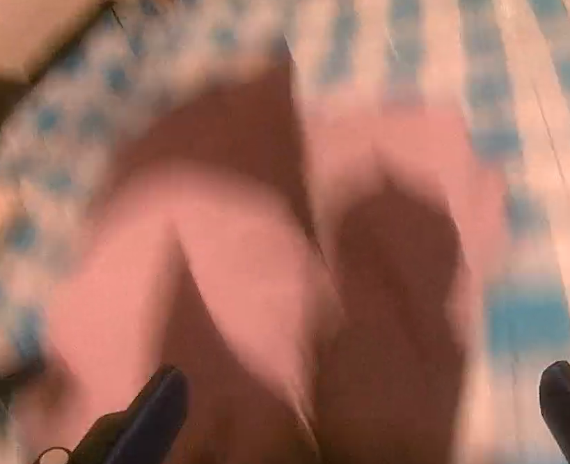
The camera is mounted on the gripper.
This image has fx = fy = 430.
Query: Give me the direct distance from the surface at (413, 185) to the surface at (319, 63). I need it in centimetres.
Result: 46.4 centimetres.
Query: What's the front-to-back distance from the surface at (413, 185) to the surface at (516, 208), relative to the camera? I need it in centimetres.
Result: 5.1 centimetres.
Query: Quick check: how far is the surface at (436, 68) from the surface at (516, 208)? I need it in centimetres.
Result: 28.6 centimetres.
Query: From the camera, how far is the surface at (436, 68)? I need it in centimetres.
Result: 49.8 centimetres.
